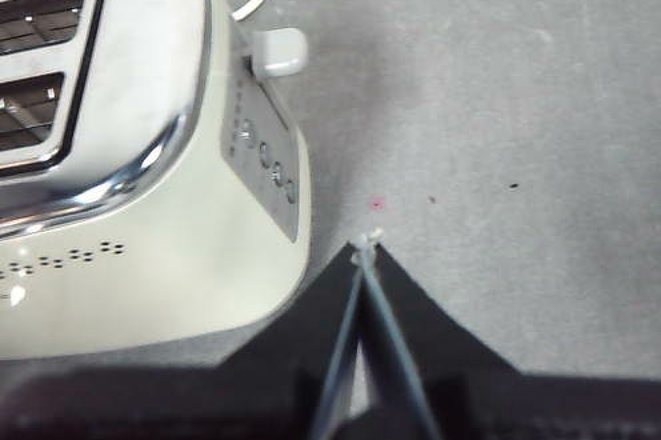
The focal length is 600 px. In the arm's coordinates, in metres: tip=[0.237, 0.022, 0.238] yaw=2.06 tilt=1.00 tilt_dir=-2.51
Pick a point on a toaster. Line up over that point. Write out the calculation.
Toaster: pixel (124, 163)
Going straight down, the gripper lands at: (458, 432)
Offset right in the picture ≈ -0.102 m
Offset up in the picture ≈ 0.063 m
Picture right, in the arm's axes = (cos(yaw), sin(yaw)) = (cos(2.06), sin(2.06)) = (-0.470, 0.883)
Picture up, in the arm's axes = (-sin(yaw), cos(yaw)) = (-0.883, -0.470)
Move = offset right * picture right + offset up * picture up = -0.102 * (-0.470, 0.883) + 0.063 * (-0.883, -0.470) = (-0.008, -0.120) m
New position = tip + move = (0.237, 0.022) + (-0.008, -0.120) = (0.229, -0.098) m
Distance to move = sqrt((-0.008)^2 + (-0.120)^2) = 0.120 m
Lined up before moving (within 0.02 m)? 0.120 >= 0.02, so no
